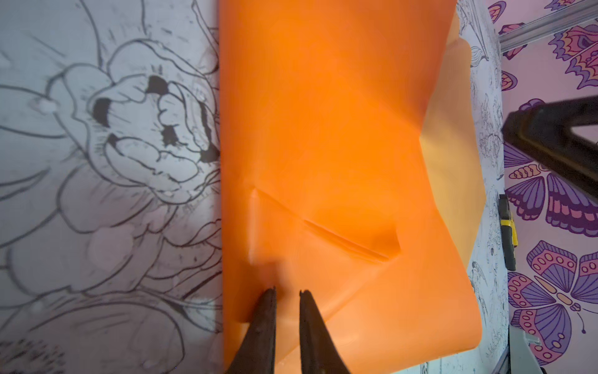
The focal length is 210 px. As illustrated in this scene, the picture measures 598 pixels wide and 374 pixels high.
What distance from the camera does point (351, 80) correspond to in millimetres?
122

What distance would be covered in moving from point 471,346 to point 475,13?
1.747 feet

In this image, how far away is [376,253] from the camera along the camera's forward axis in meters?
0.12

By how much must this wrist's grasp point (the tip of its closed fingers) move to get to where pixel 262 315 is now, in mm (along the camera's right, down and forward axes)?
(-8, -6, -18)

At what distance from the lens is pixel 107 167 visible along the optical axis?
67mm

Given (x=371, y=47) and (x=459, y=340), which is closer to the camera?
(x=371, y=47)

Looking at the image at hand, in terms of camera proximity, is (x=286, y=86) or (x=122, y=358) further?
(x=286, y=86)

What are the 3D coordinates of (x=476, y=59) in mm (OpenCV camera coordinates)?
(352, -214, 389)

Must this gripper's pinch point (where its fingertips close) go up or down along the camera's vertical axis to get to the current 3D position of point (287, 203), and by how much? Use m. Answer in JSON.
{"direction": "up", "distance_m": 0.042}

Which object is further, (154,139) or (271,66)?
(271,66)

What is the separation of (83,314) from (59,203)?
0.105 ft

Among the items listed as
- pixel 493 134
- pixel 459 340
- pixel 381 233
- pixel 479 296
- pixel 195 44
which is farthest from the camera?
pixel 493 134

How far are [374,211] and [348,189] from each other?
2.5 cm

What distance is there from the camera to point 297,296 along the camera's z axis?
0.10 meters

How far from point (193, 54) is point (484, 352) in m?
0.54

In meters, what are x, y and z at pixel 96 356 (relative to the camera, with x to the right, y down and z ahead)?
(-0.058, 0.050, 0.064)

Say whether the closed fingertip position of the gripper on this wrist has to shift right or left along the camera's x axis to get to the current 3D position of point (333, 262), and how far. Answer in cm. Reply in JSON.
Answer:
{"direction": "right", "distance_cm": 2.6}

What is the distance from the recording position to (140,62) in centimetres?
7.4

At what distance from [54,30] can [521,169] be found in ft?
2.76

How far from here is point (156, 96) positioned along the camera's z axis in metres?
0.08

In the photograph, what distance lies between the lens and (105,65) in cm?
6.8

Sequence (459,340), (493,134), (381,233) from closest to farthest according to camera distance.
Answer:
(381,233) → (459,340) → (493,134)

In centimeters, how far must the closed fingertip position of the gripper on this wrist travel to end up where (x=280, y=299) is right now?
0.6

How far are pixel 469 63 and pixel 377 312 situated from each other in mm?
399

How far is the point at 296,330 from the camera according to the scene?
104 millimetres

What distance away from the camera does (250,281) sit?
91 millimetres

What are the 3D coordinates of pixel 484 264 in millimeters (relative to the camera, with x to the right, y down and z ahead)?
(344, 133, 365)
